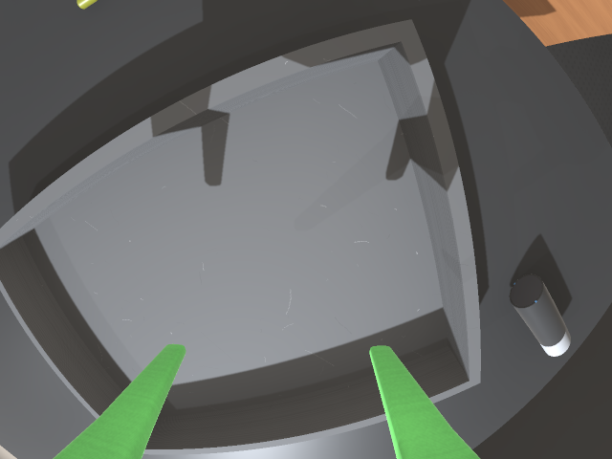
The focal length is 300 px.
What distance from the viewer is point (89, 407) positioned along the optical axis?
0.406 ft

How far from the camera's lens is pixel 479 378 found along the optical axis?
0.388 ft

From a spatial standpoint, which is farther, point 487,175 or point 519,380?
point 519,380

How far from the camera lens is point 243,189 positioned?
0.116m

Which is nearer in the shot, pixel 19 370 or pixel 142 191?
pixel 142 191

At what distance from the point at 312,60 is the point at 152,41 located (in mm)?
75

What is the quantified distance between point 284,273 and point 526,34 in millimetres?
162

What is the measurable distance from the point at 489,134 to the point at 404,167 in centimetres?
4.6

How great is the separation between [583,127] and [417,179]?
0.114 m

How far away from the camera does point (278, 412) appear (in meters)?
0.145

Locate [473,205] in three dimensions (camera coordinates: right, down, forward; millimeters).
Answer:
(76, -11, 123)

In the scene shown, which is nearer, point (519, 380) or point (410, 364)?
point (410, 364)

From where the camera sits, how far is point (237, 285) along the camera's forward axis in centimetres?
12.9

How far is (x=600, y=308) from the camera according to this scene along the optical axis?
151mm

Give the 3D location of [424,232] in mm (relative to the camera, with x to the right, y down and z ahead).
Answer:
(51, 1, 123)

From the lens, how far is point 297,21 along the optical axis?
9.8cm

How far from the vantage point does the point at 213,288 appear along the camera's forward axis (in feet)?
0.424
